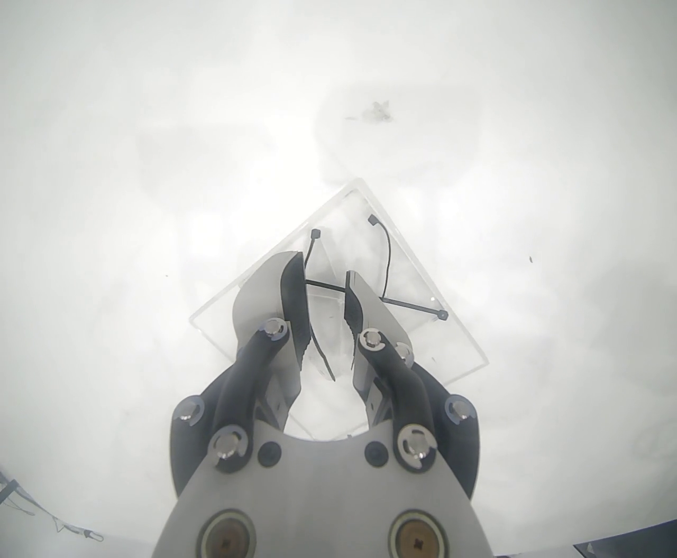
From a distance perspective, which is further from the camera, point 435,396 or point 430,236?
point 430,236

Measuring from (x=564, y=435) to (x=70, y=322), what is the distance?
0.373m

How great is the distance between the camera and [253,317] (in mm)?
87

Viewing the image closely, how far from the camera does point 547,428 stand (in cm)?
16.9

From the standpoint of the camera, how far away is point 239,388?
6.8 centimetres

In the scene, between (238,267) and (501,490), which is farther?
(501,490)

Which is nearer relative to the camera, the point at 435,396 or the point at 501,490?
the point at 435,396

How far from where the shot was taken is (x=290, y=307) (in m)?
0.095

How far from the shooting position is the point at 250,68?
0.113m

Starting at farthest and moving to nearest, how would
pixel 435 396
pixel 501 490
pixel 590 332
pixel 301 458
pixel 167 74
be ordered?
pixel 501 490 → pixel 590 332 → pixel 167 74 → pixel 435 396 → pixel 301 458

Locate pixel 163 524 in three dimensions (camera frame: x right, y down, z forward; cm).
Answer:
(-19.0, 28.2, 26.4)

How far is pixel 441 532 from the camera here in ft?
0.146

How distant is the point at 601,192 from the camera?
0.381 feet

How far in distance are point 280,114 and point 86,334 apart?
207mm

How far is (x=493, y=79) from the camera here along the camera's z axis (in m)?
0.106

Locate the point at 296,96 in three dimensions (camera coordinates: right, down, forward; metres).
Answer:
(-0.015, -0.085, 0.116)

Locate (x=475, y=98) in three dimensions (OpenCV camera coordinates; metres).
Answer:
(0.066, -0.082, 0.109)

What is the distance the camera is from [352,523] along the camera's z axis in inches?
1.76

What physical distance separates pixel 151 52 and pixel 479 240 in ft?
0.621

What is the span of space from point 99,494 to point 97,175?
35.4 centimetres

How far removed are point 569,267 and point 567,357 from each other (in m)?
0.061

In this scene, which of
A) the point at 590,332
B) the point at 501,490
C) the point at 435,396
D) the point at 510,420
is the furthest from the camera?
the point at 501,490

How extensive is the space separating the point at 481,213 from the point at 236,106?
132mm
